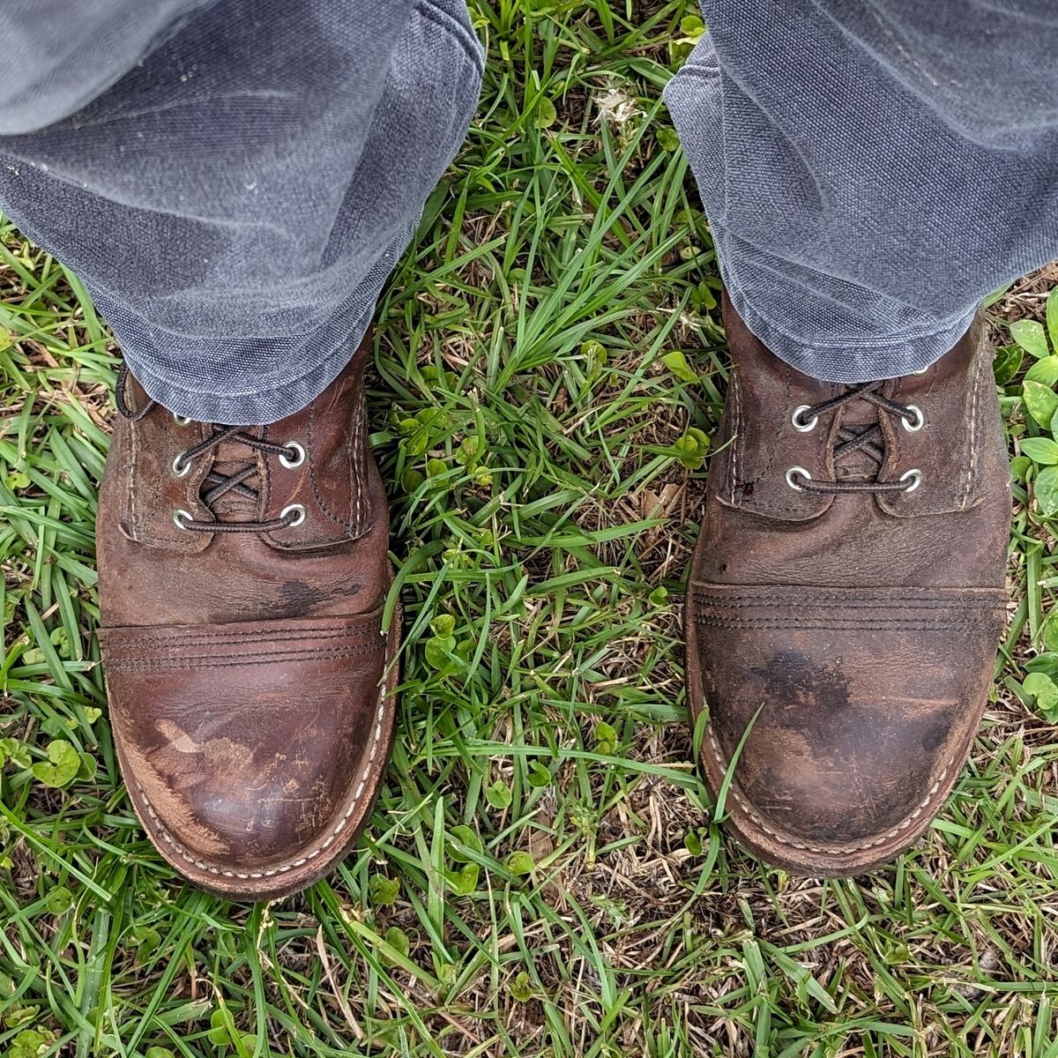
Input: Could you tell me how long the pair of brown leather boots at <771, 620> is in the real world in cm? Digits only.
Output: 33.4
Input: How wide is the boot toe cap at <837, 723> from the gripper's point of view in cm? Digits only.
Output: 11.4
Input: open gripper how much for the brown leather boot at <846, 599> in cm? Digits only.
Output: 11.8
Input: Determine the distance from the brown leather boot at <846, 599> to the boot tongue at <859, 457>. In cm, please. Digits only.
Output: 5.3
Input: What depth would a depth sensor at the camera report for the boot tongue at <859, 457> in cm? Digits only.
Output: 53.6
